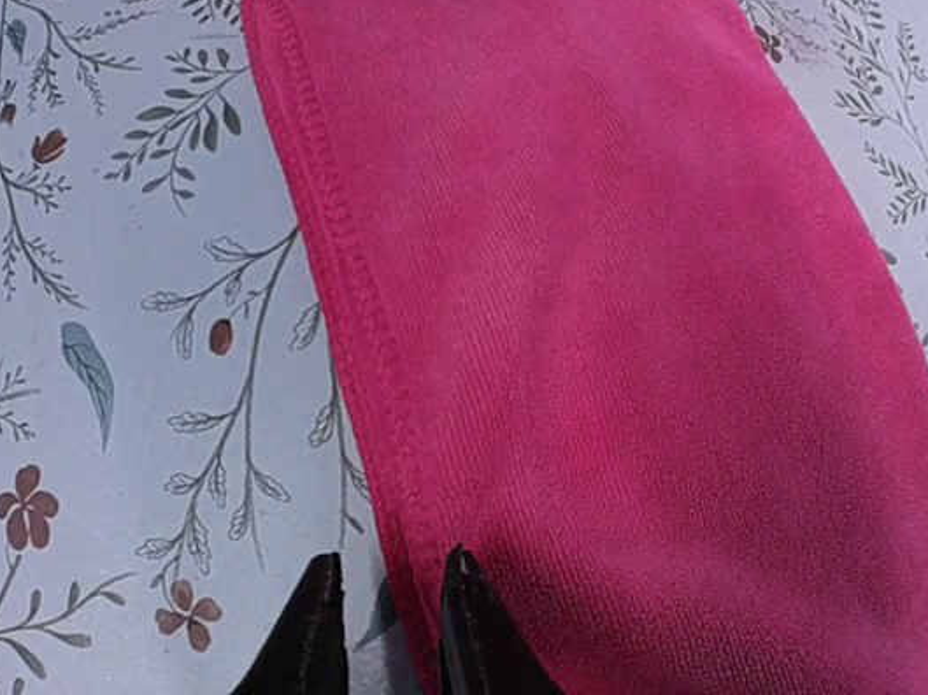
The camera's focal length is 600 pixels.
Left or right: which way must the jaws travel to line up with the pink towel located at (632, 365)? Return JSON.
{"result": "right"}
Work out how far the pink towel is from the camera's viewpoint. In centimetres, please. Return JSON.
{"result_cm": 11.7}
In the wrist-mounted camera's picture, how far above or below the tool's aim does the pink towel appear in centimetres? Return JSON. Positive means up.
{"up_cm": 1.9}
